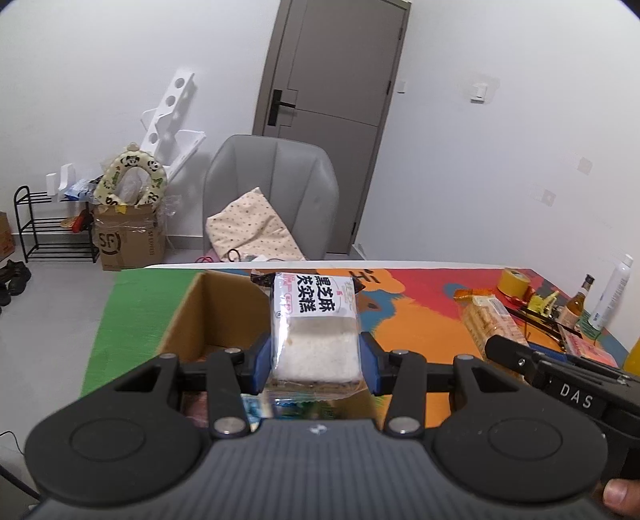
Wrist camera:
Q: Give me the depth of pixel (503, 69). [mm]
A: 919 mm.
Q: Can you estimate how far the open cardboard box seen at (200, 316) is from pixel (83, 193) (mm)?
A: 1644 mm.
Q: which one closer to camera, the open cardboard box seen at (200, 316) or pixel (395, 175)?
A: The open cardboard box seen at (200, 316).
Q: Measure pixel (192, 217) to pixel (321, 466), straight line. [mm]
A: 1992 mm.
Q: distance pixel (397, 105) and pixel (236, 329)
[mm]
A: 1929 mm.
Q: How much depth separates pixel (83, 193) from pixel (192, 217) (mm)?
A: 541 mm.
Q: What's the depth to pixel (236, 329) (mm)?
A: 315 mm.
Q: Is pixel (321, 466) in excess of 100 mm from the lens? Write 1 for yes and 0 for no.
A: 0
